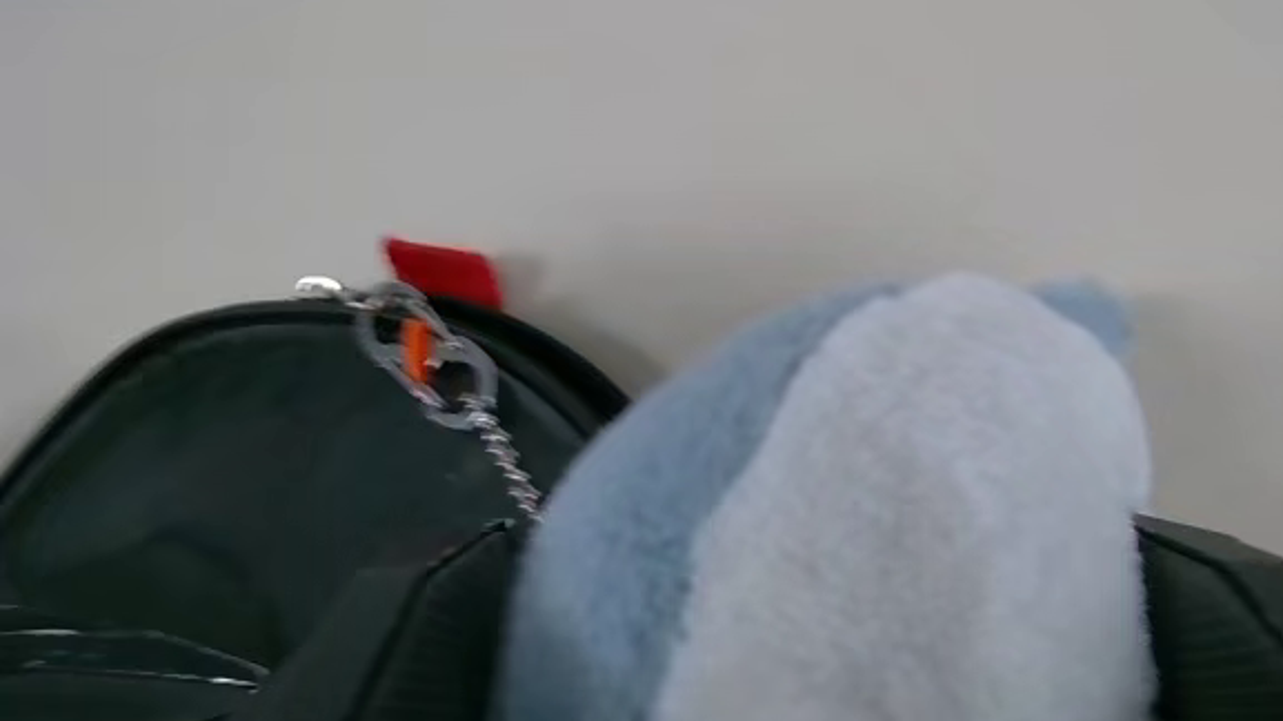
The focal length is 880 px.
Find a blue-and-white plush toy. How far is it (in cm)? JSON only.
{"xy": [832, 682], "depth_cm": 7.5}
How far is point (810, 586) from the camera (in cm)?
7.6
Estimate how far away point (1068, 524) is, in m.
0.08
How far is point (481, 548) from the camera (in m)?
0.09
